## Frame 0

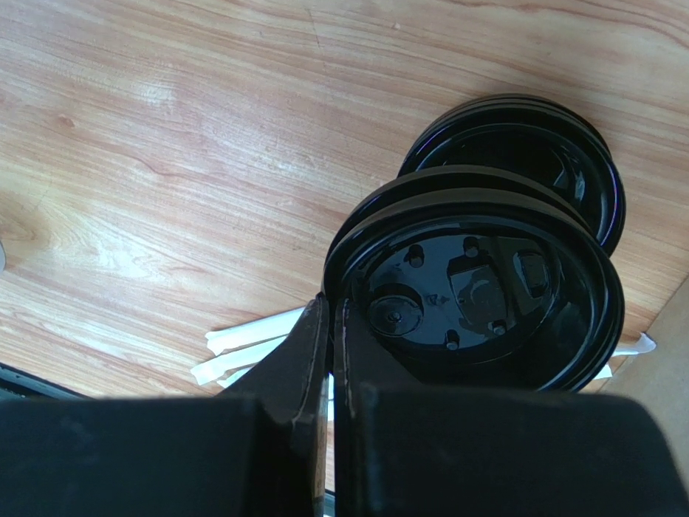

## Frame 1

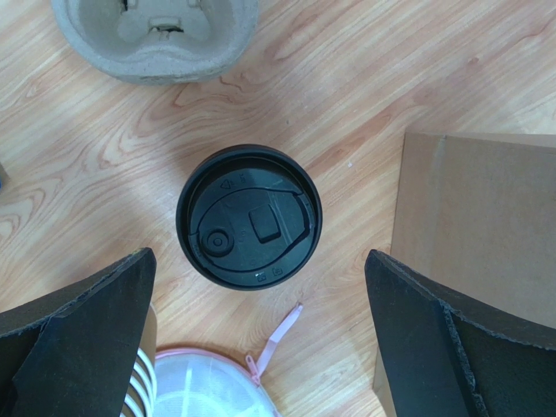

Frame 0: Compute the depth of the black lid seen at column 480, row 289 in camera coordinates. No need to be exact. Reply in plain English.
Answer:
The black lid seen at column 480, row 289 lies at roughly 6 inches from the camera.
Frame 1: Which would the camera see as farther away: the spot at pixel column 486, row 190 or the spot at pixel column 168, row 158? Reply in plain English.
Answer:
For the spot at pixel column 486, row 190 versus the spot at pixel column 168, row 158, the deeper object is the spot at pixel column 168, row 158.
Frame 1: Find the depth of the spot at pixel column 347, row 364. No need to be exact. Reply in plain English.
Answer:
Looking through the camera, the spot at pixel column 347, row 364 is about 15 inches away.
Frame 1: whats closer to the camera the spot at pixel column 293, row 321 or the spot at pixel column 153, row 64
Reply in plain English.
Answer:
Of the spot at pixel column 293, row 321 and the spot at pixel column 153, row 64, the one in front from the camera's view is the spot at pixel column 153, row 64.
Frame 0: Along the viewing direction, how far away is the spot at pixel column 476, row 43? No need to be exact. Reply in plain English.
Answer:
The estimated depth of the spot at pixel column 476, row 43 from the camera is 8 inches.
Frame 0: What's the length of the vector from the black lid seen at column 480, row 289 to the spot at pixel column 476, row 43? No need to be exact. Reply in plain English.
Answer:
The real-world distance between the black lid seen at column 480, row 289 and the spot at pixel column 476, row 43 is approximately 4 inches.
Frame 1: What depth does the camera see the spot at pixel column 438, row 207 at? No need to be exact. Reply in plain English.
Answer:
The spot at pixel column 438, row 207 appears at a camera distance of 11 inches.
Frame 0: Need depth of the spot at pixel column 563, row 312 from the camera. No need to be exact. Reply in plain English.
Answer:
As far as I can tell, the spot at pixel column 563, row 312 is 6 inches from the camera.
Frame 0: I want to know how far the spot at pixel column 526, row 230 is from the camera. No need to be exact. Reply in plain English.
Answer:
The spot at pixel column 526, row 230 has a depth from the camera of 5 inches.
